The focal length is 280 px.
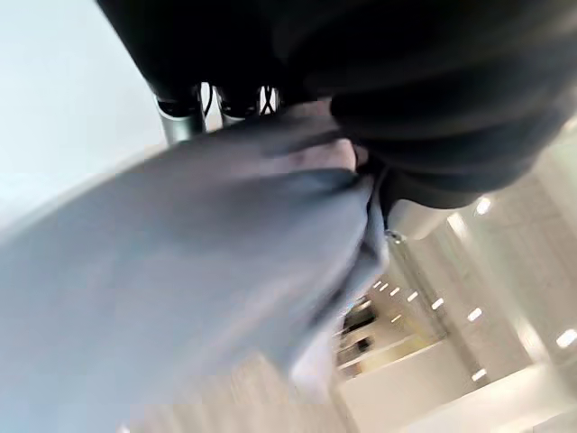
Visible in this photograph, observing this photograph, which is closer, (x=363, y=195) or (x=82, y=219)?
(x=82, y=219)

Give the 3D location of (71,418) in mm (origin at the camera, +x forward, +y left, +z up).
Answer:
(70, 56, -46)

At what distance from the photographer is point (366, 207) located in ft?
0.328

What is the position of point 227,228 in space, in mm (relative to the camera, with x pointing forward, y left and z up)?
(84, 20, 1)

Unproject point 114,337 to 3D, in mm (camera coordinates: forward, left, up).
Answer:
(75, 48, -28)

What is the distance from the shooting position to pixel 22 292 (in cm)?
7.1

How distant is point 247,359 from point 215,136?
0.072m

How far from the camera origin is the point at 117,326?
76mm

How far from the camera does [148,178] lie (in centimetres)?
8.1

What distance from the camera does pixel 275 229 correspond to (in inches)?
3.38

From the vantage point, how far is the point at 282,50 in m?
0.057

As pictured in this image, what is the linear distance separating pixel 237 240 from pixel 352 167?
49 mm

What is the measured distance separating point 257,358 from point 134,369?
37mm

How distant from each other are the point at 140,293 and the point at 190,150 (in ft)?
0.142

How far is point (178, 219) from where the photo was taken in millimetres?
82

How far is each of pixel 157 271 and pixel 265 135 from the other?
2.05 inches

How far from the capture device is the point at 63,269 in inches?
2.90

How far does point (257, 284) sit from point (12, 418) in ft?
0.215

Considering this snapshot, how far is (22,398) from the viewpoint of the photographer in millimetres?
67

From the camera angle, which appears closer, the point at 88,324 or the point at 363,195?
the point at 88,324

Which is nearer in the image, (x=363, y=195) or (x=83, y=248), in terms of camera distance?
(x=83, y=248)
